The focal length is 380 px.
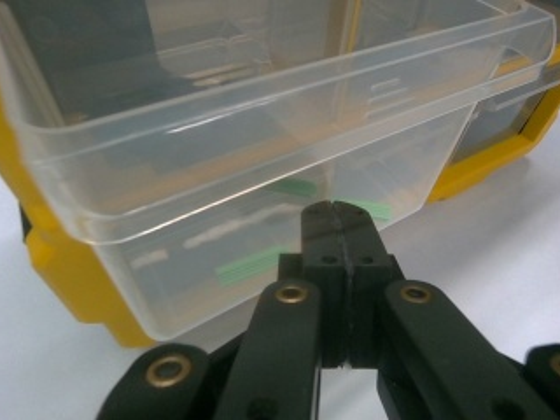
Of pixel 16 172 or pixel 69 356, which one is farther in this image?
pixel 69 356

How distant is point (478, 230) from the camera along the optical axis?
303 mm

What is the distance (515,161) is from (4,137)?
397mm

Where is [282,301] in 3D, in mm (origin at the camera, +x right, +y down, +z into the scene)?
(1, 17, 72)

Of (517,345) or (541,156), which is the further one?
(541,156)

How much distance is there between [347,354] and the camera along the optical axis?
0.270 feet

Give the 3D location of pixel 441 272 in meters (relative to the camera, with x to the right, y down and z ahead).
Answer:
(0.120, 0.046, 0.276)

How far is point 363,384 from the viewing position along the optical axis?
0.224m

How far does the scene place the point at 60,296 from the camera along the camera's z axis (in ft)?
0.532

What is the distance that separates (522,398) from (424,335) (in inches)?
0.62

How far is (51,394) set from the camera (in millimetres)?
213

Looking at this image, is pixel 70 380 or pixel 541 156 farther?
pixel 541 156

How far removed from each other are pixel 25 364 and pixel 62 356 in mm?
19

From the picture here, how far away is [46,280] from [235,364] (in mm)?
127

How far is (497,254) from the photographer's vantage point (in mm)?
289

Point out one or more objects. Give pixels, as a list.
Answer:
- clear drawer (275, 132)

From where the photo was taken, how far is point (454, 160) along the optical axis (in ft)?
1.025

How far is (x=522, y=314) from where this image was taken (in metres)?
0.257
